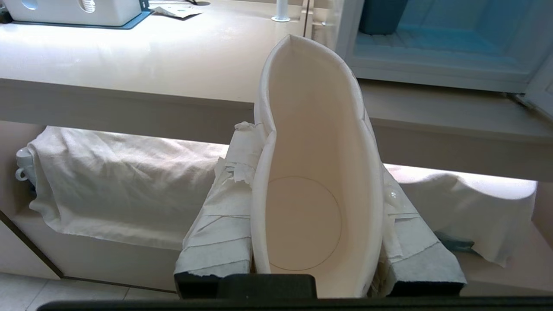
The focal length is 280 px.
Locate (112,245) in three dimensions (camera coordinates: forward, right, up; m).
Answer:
(0.852, -0.507, -0.275)

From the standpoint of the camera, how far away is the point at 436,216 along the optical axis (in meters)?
0.737

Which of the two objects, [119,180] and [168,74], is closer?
[168,74]

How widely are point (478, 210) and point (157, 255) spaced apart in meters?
0.908

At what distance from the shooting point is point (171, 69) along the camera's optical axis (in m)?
0.539

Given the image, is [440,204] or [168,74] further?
[440,204]

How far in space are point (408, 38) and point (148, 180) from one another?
2.417 ft

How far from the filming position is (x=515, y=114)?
48.0 cm

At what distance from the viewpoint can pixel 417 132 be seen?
45.8 centimetres

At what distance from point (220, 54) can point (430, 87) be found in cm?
43.2

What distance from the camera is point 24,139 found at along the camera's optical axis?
0.831 meters

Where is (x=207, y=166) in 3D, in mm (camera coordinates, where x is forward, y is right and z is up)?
(758, -191, -29)

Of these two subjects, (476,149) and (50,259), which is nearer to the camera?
(476,149)

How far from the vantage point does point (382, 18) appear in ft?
1.844

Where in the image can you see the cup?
[311,172]

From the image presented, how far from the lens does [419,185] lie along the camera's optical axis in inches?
27.57

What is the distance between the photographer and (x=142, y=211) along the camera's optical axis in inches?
32.19

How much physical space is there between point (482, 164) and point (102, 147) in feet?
3.071
